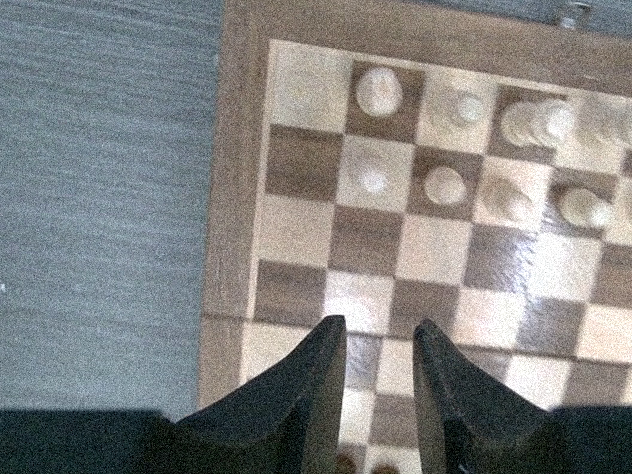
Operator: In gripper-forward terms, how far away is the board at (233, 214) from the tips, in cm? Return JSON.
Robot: {"estimate_cm": 8.1}
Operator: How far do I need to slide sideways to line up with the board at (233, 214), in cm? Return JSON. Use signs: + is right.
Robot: {"right_cm": -6.4}
